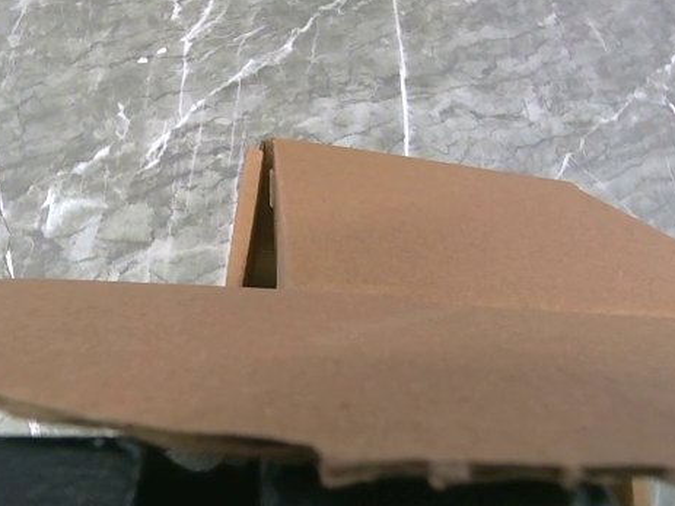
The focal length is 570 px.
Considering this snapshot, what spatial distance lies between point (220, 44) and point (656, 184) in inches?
8.87

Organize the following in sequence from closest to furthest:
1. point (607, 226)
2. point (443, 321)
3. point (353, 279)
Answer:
point (443, 321), point (353, 279), point (607, 226)

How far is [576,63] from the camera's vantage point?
0.325 m

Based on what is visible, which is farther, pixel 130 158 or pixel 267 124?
pixel 267 124

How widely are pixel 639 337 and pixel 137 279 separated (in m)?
0.176

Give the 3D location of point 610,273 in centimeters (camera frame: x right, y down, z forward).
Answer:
(5.3, 0.4, 11.4)

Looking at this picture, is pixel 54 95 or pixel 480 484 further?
pixel 54 95

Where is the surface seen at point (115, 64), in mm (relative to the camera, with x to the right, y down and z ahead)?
(-101, -85, 257)

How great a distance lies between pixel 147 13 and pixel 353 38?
10.3cm

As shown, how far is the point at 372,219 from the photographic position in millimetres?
124

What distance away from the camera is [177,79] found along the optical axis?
0.260m

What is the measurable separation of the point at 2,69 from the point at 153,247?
4.38 inches

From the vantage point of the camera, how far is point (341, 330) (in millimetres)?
66

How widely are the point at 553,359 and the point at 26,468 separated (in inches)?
2.05

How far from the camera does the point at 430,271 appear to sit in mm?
102

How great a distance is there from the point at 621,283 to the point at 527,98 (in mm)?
215

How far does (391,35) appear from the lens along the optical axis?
304 mm

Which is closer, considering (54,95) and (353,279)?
(353,279)

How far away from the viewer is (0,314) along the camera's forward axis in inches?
2.32

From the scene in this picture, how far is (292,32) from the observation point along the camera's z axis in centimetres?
29.0

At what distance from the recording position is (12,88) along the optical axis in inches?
9.41

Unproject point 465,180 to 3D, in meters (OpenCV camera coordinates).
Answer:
(0.036, -0.021, 0.165)

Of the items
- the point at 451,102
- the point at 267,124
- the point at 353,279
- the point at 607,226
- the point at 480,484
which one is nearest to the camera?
the point at 480,484
